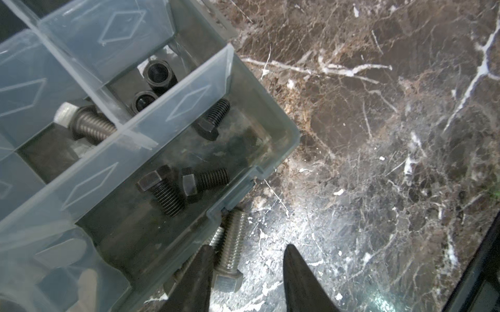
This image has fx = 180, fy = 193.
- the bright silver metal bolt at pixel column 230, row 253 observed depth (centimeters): 12.8
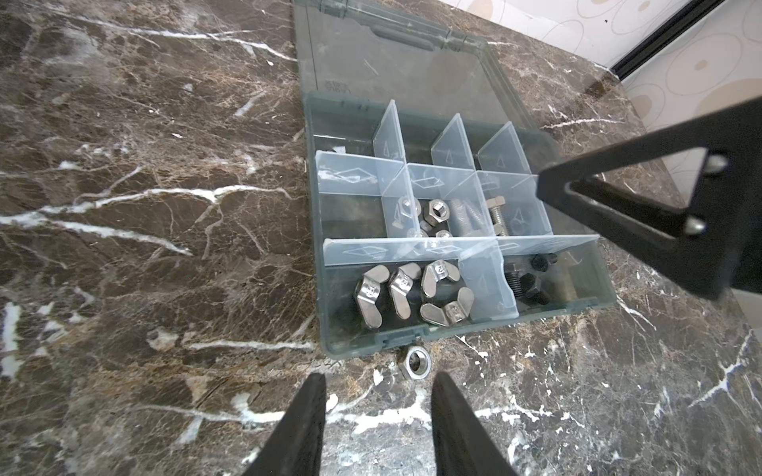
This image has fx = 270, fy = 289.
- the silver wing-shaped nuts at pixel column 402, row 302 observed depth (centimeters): 22.2
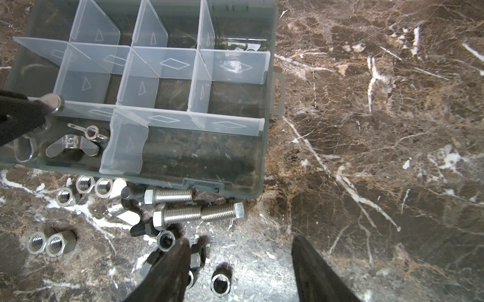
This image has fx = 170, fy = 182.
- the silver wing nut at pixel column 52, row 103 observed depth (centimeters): 13.2
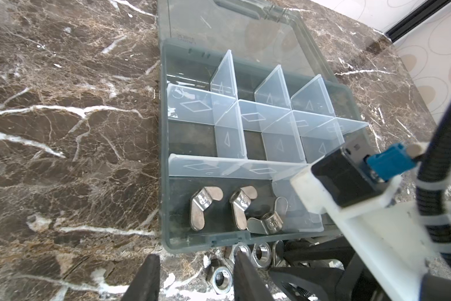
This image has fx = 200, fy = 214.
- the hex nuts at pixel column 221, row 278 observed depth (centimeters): 19.4
